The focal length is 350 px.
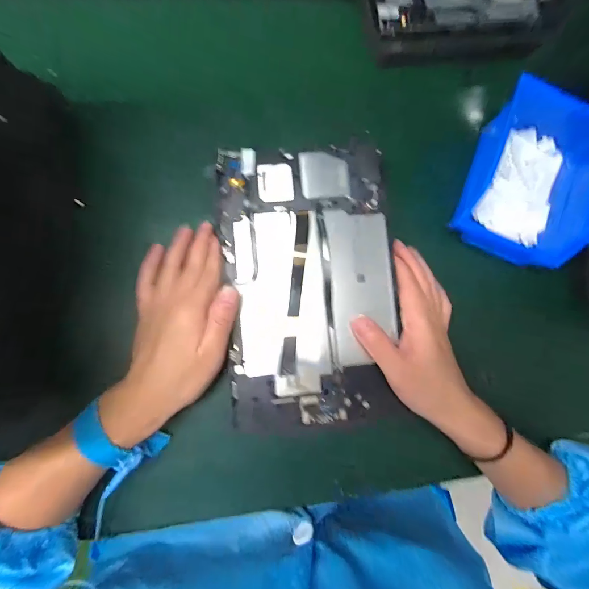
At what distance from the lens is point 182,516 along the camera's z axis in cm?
30.9

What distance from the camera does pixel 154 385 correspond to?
264 millimetres

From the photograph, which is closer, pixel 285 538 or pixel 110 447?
pixel 110 447

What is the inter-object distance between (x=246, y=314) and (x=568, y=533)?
0.296 metres

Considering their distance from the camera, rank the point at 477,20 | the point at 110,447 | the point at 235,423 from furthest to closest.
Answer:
the point at 477,20, the point at 235,423, the point at 110,447

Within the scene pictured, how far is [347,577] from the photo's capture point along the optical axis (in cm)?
26.3

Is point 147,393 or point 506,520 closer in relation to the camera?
point 147,393

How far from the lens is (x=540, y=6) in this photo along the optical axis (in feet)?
1.269

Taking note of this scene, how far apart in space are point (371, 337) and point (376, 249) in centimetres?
7.8

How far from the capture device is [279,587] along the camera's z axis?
0.818 feet

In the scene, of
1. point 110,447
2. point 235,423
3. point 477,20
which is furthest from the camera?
point 477,20

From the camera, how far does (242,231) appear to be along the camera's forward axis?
305mm

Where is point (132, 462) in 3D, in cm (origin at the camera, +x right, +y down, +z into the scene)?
(-12.6, 13.0, 27.8)

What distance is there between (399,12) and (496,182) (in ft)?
0.687

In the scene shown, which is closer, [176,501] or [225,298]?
[225,298]

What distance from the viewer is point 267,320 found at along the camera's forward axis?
0.983 ft

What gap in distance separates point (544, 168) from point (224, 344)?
368 mm

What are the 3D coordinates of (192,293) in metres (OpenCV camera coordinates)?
(-0.083, 0.000, 0.290)

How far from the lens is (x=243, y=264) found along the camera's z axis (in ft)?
0.988

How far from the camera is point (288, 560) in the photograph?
11.06 inches

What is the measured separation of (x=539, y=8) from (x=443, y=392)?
1.463 feet

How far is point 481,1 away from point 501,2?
2.4cm

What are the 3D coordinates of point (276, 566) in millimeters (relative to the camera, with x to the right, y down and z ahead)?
(-14, 213, 277)
